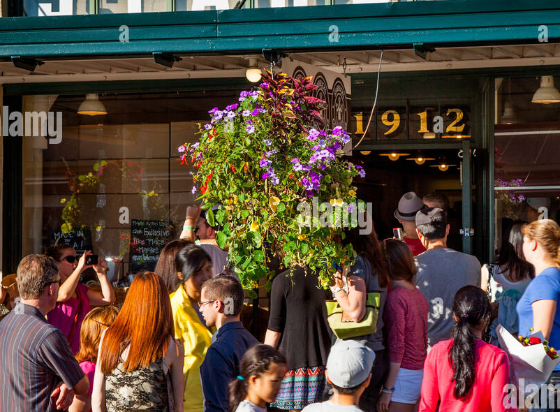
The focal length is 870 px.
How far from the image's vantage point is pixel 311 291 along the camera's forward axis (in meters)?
5.71

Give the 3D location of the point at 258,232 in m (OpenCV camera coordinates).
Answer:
(-0.13, 0.16, 5.16)

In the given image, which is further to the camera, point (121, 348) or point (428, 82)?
point (428, 82)

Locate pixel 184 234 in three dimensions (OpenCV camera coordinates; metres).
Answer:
(-0.80, 0.25, 7.38)

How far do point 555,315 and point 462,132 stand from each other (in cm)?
321

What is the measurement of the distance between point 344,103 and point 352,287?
1742 mm

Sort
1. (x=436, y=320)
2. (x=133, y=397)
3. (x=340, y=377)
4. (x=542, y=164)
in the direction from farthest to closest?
(x=542, y=164) > (x=436, y=320) > (x=133, y=397) > (x=340, y=377)

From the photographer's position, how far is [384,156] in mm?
8986

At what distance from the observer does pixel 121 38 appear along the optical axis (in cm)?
674

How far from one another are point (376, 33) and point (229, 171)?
72.9 inches

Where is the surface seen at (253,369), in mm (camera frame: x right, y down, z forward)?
(-128, 777, 4135)

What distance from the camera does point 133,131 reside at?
8.65 meters

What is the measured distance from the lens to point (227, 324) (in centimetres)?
485

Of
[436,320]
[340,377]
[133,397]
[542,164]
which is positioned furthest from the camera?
[542,164]

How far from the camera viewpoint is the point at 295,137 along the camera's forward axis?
17.3ft

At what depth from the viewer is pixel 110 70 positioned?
8399 mm

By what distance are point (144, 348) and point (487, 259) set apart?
4.26 m

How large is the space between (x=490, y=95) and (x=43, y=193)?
14.6 feet

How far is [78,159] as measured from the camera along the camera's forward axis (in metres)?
8.80

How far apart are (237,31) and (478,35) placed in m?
1.77

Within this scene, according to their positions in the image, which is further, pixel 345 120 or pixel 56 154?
pixel 56 154

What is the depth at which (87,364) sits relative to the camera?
17.1 ft
